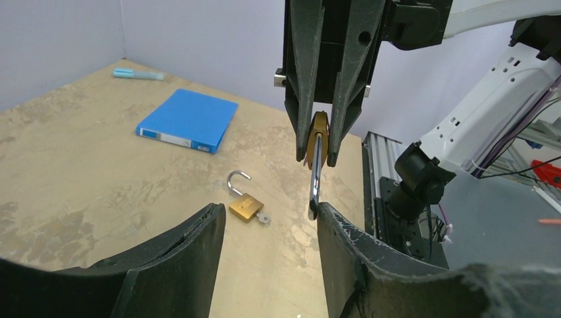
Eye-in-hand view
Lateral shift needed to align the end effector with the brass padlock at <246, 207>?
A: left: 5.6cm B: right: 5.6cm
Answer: A
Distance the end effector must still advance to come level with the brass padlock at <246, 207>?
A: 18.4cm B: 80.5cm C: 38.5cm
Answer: A
